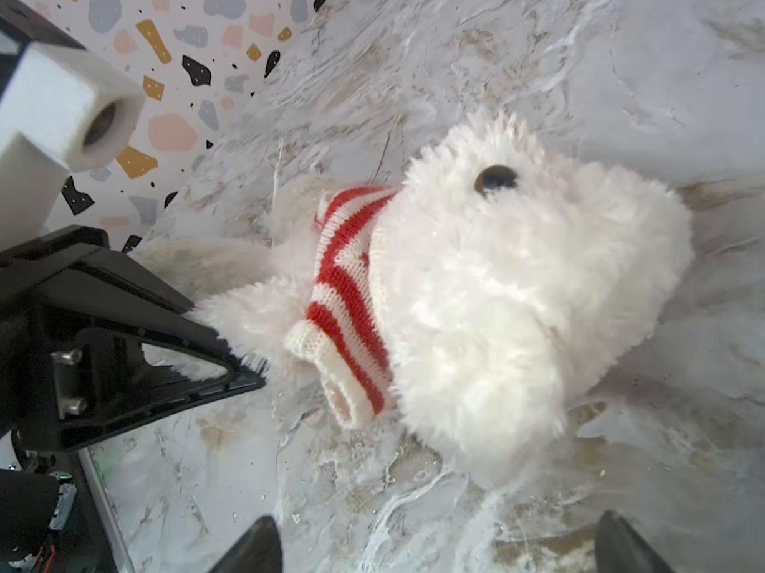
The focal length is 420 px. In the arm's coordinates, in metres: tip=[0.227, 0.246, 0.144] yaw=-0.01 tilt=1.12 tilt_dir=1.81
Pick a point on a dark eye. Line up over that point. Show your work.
Dark eye: at (499, 177)
Going straight down, the gripper lands at: (562, 566)
Error right in the image ≈ 0.025 m, ignoring height (the point only appears left of the landing spot because of the viewpoint)
Error up in the image ≈ 0.098 m
Image right, in the arm's axes = (cos(yaw), sin(yaw)) = (cos(-0.01), sin(-0.01)) = (1.000, -0.010)
Image up, in the arm's axes = (-sin(yaw), cos(yaw)) = (0.010, 1.000)
Move = error right × image right + error up × image up = 0.025 × (1.000, -0.010) + 0.098 × (0.010, 1.000) = (0.026, 0.098) m
Target = tip + move = (0.227, 0.246) + (0.026, 0.098) = (0.253, 0.344) m
Distance to move = √(0.026² + 0.098²) = 0.101 m
Already lined up (within 0.02 m)? 0.101 ≥ 0.02, so no
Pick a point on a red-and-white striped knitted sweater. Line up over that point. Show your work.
Red-and-white striped knitted sweater: at (332, 338)
Going straight down, the gripper lands at: (562, 566)
Error right in the image ≈ -0.054 m
Error up in the image ≈ 0.069 m
Image right, in the arm's axes = (cos(yaw), sin(yaw)) = (cos(-0.01), sin(-0.01)) = (1.000, -0.010)
Image up, in the arm's axes = (-sin(yaw), cos(yaw)) = (0.010, 1.000)
Move = error right × image right + error up × image up = -0.054 × (1.000, -0.010) + 0.069 × (0.010, 1.000) = (-0.053, 0.070) m
Target = tip + move = (0.227, 0.246) + (-0.053, 0.070) = (0.174, 0.316) m
Distance to move = √((-0.053)² + 0.070²) = 0.088 m
Already lined up (within 0.02 m)? 0.088 ≥ 0.02, so no
